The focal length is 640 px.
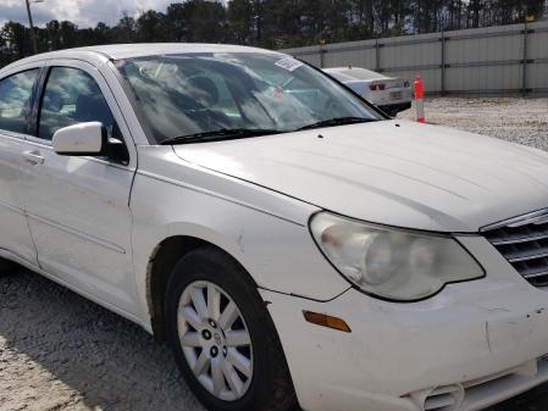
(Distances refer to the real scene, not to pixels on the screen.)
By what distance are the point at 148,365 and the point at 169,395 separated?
0.39 m

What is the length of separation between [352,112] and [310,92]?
281mm

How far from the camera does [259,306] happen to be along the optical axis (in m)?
2.41

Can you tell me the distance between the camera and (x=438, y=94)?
974 inches

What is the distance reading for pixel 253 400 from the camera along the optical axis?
2.55 meters

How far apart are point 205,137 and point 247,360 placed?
3.66 ft

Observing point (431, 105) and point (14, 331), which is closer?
point (14, 331)

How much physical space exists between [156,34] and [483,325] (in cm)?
6872

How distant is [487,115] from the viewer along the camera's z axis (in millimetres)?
16122

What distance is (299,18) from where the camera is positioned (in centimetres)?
6122

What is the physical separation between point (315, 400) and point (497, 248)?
2.84ft

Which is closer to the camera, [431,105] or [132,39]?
[431,105]

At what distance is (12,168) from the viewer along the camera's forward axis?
400 centimetres

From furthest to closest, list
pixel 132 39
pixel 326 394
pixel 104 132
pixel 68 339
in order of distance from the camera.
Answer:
pixel 132 39
pixel 68 339
pixel 104 132
pixel 326 394

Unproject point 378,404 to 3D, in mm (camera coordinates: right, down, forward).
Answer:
(365, 692, 2186)

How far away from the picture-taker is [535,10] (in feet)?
150

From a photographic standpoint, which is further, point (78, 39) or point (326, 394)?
point (78, 39)

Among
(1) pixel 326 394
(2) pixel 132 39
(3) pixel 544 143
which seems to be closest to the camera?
(1) pixel 326 394

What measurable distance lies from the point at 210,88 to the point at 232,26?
6348cm

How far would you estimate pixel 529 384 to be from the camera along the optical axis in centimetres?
227

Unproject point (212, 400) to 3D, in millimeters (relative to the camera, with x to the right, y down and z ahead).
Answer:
(-267, 856, 2776)

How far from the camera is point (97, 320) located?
4.07 metres

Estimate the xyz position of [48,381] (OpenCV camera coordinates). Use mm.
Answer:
(-1173, 914, 3321)
